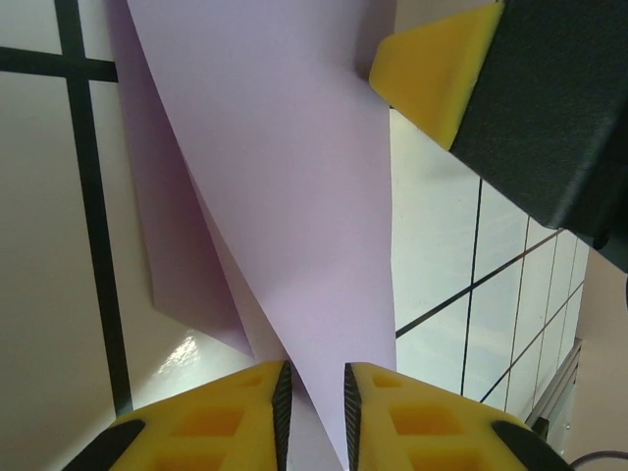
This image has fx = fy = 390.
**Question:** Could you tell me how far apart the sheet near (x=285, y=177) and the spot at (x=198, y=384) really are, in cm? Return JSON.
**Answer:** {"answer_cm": 6.2}

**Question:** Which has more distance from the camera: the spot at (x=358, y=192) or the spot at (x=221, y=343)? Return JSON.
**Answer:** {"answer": "spot at (x=358, y=192)"}

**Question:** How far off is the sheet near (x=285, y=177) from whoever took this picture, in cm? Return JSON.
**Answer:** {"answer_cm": 11.4}

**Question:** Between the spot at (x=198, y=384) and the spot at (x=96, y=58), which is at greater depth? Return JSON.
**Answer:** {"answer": "spot at (x=198, y=384)"}

